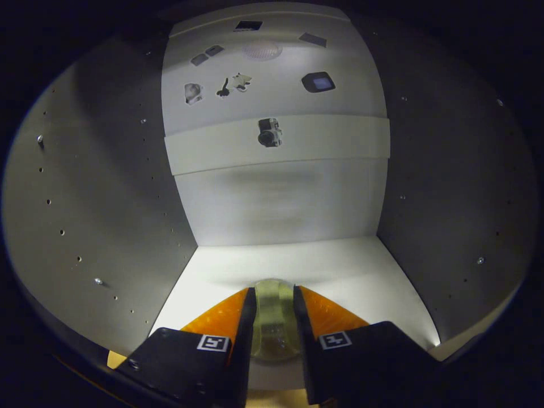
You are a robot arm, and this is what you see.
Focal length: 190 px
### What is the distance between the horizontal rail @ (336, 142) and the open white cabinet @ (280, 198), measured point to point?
About 0.127 m.

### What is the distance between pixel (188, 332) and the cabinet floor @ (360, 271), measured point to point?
About 0.243 m.

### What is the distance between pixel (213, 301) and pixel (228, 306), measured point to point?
About 0.127 m.

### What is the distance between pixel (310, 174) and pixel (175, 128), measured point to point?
About 0.221 m.

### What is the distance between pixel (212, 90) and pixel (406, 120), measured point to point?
About 0.272 m.

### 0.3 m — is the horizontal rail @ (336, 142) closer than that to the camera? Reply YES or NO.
YES.

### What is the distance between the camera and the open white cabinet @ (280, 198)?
About 0.279 m.

